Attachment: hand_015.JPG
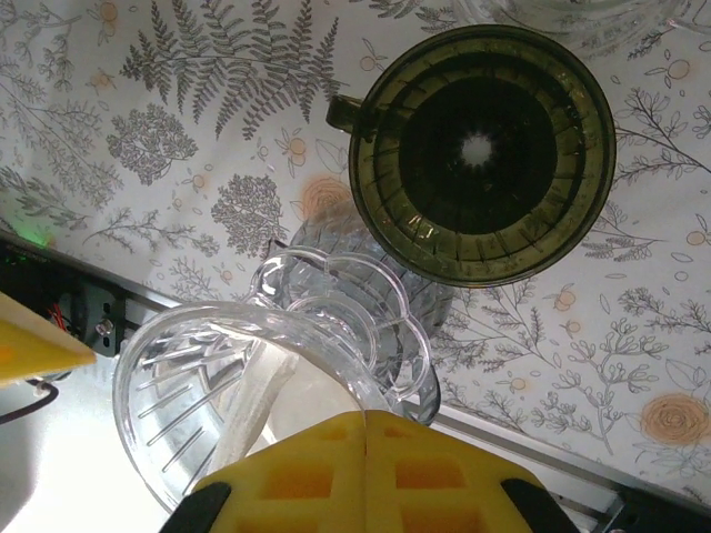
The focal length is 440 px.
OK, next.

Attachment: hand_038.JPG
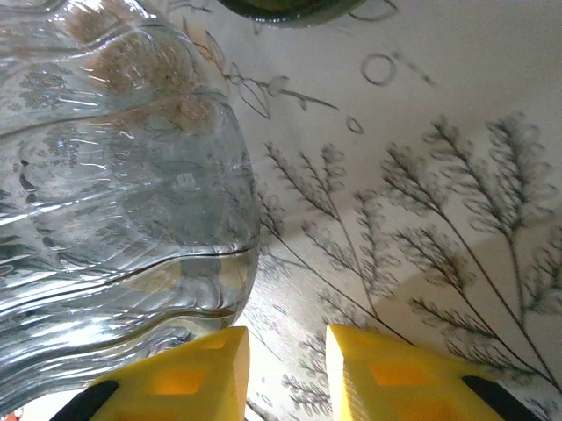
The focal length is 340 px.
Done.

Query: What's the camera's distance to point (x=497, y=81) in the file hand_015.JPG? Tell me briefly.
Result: I'd say 189 millimetres.
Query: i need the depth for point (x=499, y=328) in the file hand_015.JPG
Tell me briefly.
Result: Roughly 285 millimetres from the viewpoint.
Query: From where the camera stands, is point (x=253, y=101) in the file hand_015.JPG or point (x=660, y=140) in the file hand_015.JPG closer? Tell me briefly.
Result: Closer: point (x=660, y=140) in the file hand_015.JPG
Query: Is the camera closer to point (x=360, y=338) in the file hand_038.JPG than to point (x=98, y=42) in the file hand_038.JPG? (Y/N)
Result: Y
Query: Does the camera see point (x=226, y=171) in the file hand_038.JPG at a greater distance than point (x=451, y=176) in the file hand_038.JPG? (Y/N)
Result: Y
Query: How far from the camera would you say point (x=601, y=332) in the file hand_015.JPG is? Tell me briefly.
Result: Point (x=601, y=332) in the file hand_015.JPG sits about 268 millimetres away.
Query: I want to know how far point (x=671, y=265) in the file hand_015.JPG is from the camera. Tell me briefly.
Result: It's roughly 244 millimetres from the lens.
